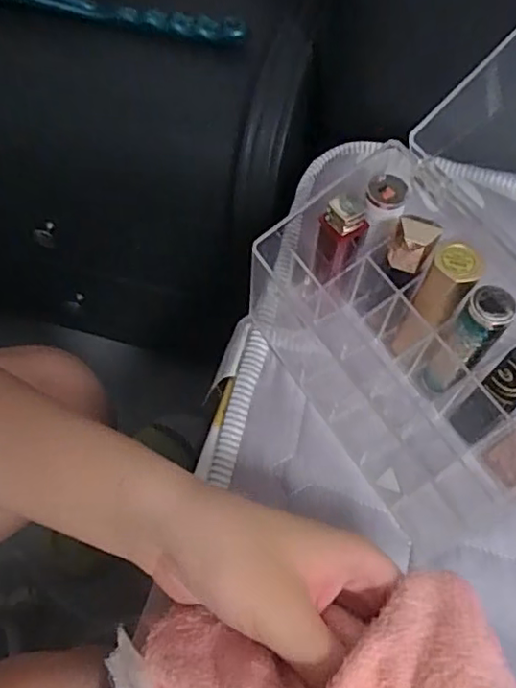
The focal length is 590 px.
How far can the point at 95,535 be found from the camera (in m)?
0.255

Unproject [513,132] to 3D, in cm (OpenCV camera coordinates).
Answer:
(20.0, -16.4, 46.6)

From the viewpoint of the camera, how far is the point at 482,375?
0.297 meters

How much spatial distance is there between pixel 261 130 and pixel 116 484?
402 mm

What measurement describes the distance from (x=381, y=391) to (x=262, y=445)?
0.253 ft

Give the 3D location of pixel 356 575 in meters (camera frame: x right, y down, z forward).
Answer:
(0.037, 0.087, 0.217)

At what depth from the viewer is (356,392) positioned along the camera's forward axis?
34.8 centimetres

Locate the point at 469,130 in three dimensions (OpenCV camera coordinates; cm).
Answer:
(16.6, -16.6, 46.7)

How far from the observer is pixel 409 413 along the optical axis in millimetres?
341

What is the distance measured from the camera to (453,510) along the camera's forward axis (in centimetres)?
31.7

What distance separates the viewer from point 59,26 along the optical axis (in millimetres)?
551

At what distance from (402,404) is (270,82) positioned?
1.023ft

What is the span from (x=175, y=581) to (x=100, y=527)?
42mm

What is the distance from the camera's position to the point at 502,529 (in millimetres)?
312

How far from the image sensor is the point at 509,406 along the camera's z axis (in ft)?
0.960

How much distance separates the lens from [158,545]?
0.739 feet

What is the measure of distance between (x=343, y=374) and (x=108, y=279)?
43.6 centimetres
